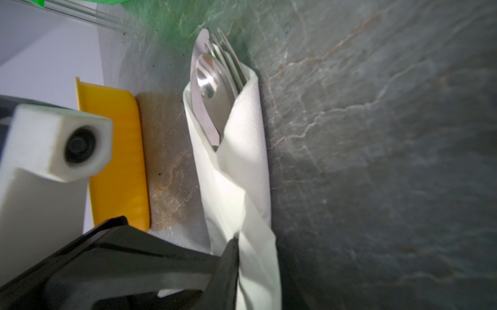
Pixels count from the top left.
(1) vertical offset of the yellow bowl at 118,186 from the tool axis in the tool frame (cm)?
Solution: down 6 cm
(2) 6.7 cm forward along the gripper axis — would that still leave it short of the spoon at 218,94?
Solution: no
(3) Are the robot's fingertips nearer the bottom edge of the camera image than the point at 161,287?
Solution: no
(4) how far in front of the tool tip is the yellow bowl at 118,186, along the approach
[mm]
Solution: 128 mm
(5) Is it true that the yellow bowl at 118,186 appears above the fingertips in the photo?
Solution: yes
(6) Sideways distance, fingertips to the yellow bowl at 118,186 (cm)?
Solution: left 18 cm
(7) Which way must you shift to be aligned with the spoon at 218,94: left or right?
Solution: left
